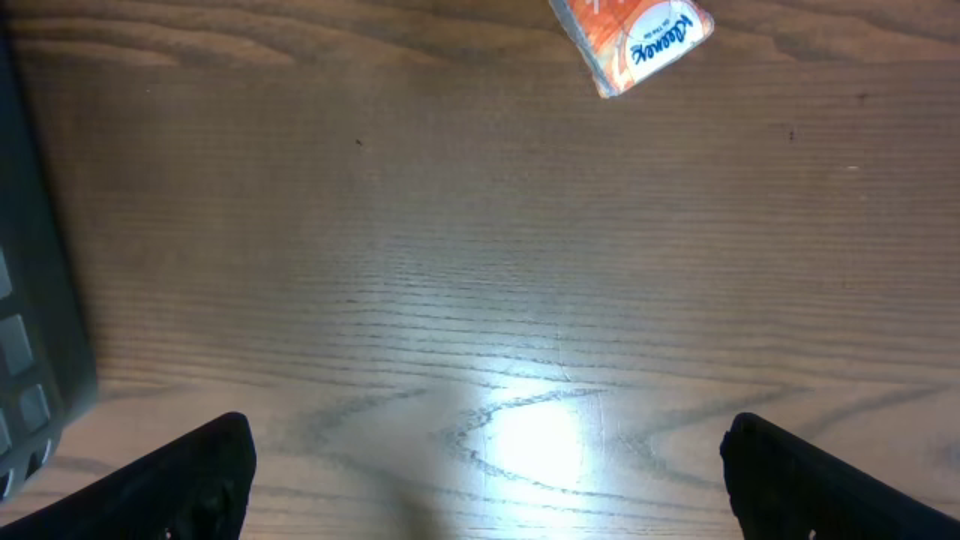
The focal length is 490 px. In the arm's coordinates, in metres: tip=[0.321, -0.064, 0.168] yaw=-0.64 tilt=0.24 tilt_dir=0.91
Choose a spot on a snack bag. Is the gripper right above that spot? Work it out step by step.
Snack bag: at (632, 35)
Going straight down, the gripper lands at: (480, 262)
Gap right in the picture ≈ 0.065 m
Gap up in the picture ≈ 0.110 m
Picture right, in the arm's axes = (cos(yaw), sin(yaw)) = (cos(-0.64), sin(-0.64)) = (0.802, -0.597)
Picture up, in the arm's axes = (-sin(yaw), cos(yaw)) = (0.597, 0.802)
Move = gap right × picture right + gap up × picture up = 0.065 × (0.802, -0.597) + 0.110 × (0.597, 0.802) = (0.118, 0.049) m
New position = tip + move = (0.321, -0.064) + (0.118, 0.049) = (0.439, -0.015) m
Distance to move = √(0.118² + 0.049²) = 0.128 m
Lined up (within 0.02 m)? 0.128 ≥ 0.02, so no
